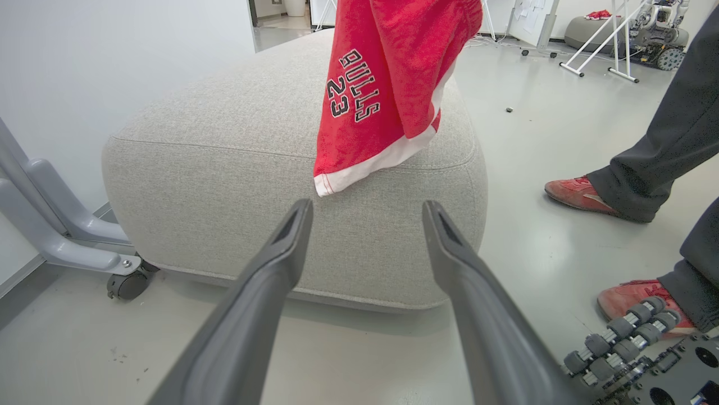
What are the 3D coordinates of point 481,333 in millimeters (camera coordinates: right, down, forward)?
(28, 32, 62)

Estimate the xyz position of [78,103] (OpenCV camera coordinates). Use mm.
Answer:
(-577, -189, 534)

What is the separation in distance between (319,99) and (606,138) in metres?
1.379

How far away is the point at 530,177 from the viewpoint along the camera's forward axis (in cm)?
89.3

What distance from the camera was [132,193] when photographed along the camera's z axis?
0.360m

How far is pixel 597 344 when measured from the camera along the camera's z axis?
0.994ft

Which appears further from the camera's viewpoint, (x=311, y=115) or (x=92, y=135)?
(x=92, y=135)

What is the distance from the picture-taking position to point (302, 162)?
0.316m

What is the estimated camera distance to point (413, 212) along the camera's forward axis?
12.30 inches

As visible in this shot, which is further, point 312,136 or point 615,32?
point 615,32

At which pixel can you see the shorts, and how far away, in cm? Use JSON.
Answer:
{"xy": [382, 85], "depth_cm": 24.0}

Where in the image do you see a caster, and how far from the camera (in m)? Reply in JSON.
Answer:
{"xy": [121, 282], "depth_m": 0.484}

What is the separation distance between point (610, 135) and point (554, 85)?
77.1 centimetres

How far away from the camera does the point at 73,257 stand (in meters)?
0.490

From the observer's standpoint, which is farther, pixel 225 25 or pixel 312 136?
pixel 225 25

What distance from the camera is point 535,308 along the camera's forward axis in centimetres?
52.2

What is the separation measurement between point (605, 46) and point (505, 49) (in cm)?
92.7

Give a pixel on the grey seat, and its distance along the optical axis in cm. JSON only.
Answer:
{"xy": [224, 168], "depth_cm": 32.7}

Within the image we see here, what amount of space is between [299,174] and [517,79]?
2.083 m

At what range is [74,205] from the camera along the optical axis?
1.744 feet
